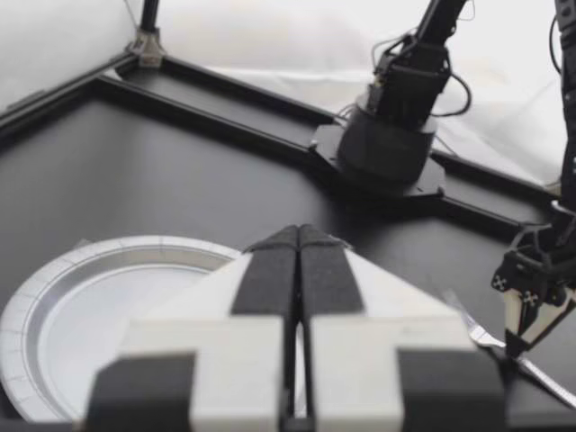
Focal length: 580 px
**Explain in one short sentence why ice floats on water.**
Ice floats because it is less dense than liquid water.

**What is the depth value of point [334, 116]? In centimeters, please. Leave out the unit.**
89.8

**For this image, determine the depth of point [97, 297]. In centimeters, please. Leave out the unit.**
46.0

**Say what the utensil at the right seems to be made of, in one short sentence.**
It seems to be made of shiny metal.

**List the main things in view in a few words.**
Plate, fork, robot arm, gripper fingers, black tabletop

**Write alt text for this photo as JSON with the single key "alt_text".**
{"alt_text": "A robot's wrist camera view of a black table with a round pale plate on the left, a fork on the right and a black robot arm behind."}

**distance camera point [250, 117]
In centimeters, please. Leave out the unit.**
84.0

**Determine whether point [355, 116] is positioned farther from the camera than the fork at [477, 332].**
yes

